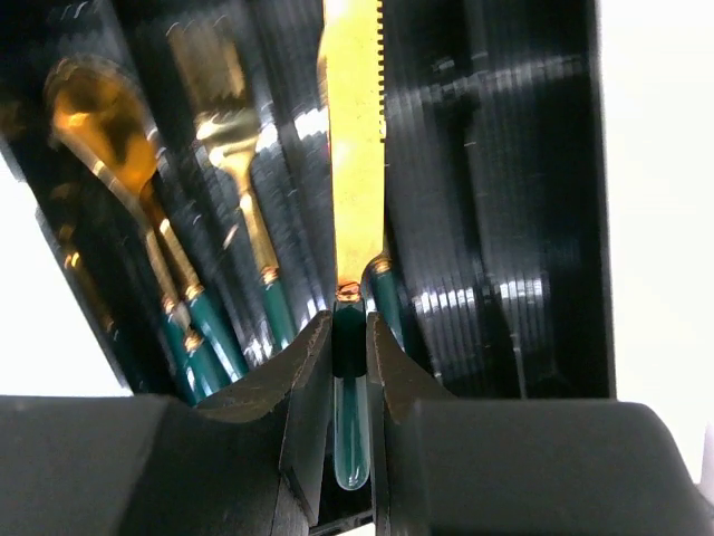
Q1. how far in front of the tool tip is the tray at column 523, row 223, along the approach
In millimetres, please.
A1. 87 millimetres

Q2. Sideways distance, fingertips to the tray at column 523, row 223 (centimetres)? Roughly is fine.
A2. 9 centimetres to the right

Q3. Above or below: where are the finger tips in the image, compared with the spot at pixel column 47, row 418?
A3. Above

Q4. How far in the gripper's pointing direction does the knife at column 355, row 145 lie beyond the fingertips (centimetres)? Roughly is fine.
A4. 2 centimetres

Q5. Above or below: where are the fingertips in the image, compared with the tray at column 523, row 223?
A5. Below

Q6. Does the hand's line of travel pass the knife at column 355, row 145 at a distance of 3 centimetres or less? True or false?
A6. False

